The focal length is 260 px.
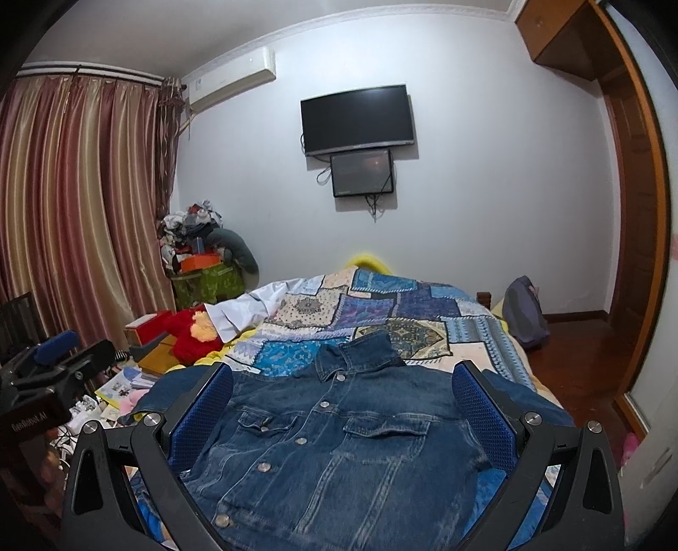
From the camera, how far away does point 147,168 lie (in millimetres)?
1563

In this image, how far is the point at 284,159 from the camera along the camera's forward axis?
1.716 m

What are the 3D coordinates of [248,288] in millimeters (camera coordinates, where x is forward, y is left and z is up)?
(2101, 789, -22)

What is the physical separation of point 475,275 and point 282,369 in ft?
4.865

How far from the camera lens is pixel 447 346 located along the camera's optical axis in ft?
1.912

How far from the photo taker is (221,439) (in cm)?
39.9

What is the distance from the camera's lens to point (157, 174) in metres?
1.696

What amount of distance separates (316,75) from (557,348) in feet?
8.339

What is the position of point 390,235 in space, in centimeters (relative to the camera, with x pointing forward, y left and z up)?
(170.5, -32.8, 33.5)

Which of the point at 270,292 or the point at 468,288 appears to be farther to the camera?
the point at 468,288

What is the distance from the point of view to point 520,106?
1157mm

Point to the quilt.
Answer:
(381, 306)

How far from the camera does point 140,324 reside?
1018 millimetres

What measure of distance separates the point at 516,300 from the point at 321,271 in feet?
4.571

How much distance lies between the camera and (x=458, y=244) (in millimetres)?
1601

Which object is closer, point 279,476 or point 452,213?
point 279,476

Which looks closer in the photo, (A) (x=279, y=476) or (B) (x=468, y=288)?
(A) (x=279, y=476)

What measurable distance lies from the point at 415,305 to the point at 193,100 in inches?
94.92
